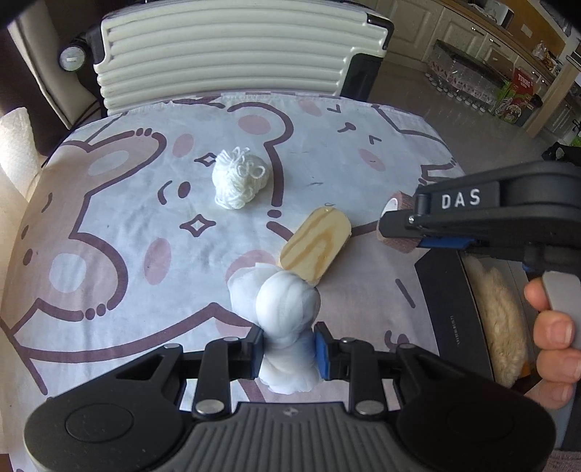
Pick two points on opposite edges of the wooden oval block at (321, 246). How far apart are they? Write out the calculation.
Real size ≈ 4.4 cm
Edge pixels: (297, 229), (335, 256)
Apparent size = √((335 − 297)² + (256 − 229)²) = 47 px
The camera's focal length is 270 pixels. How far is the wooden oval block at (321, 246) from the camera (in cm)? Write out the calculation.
Depth = focal length × real size ÷ apparent size = 270 × 4.4 ÷ 47 = 25.3 cm
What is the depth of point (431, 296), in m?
0.26
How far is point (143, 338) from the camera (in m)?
0.21
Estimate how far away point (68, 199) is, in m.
0.27
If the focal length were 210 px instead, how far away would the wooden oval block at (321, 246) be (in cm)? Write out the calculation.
Depth = focal length × real size ÷ apparent size = 210 × 4.4 ÷ 47 = 19.7 cm
